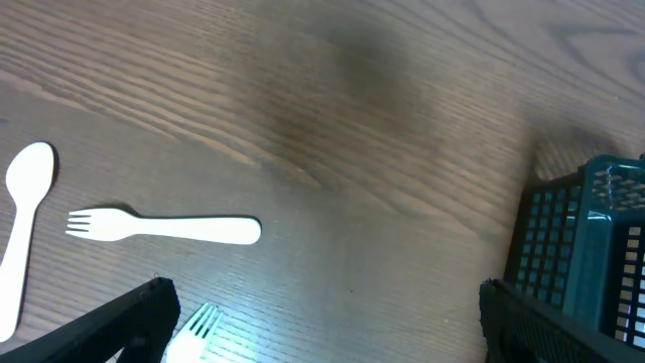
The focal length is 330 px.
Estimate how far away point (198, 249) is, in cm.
28.3
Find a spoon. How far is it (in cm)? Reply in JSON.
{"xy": [30, 171], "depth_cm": 27.4}
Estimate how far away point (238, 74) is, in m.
0.310
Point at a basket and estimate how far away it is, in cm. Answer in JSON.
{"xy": [574, 263], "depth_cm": 23.9}
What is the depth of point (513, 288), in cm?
8.3
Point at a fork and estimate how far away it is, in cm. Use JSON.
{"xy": [106, 225], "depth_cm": 27.5}
